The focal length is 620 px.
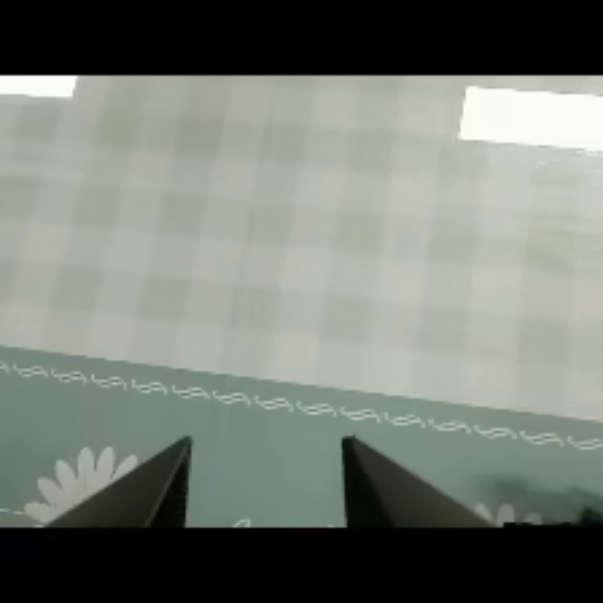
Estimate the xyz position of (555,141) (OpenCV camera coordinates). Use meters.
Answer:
(0.256, -0.169, 0.538)

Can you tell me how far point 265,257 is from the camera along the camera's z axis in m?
0.534

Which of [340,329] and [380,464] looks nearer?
[380,464]

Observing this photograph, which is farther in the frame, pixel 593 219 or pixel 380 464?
pixel 593 219

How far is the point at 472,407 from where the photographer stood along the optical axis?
1.576 ft

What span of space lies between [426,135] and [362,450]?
0.441 metres

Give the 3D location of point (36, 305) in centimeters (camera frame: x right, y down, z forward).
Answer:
(-19.8, -2.6, 54.3)

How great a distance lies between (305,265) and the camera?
528 millimetres

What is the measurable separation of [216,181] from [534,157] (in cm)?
27.8

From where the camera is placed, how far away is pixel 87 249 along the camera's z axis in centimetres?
55.4

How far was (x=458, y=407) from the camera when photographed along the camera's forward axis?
481 millimetres

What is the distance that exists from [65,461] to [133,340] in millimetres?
113

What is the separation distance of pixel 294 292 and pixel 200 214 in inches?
4.44

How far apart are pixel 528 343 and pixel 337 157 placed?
227 mm

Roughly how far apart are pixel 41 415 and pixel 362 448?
15.61 inches

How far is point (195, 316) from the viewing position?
0.526 metres

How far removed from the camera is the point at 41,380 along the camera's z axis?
1.724ft

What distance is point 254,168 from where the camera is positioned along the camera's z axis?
55.5 cm

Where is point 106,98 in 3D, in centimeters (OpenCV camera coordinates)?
(-14.9, -22.8, 59.2)

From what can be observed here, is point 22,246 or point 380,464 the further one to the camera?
point 22,246

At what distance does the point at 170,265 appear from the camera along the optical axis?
542 mm
